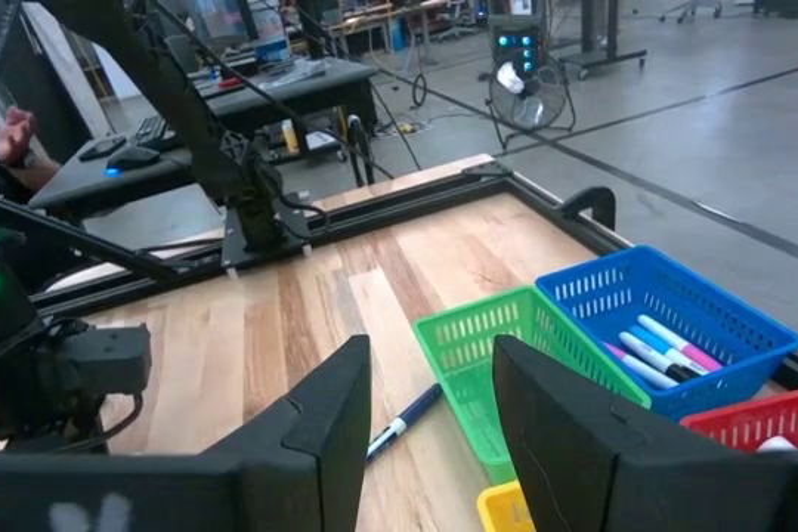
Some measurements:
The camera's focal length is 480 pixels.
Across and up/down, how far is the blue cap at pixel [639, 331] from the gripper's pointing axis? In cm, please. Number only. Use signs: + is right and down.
(20.6, 13.9)
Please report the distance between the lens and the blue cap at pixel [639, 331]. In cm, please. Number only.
40.9
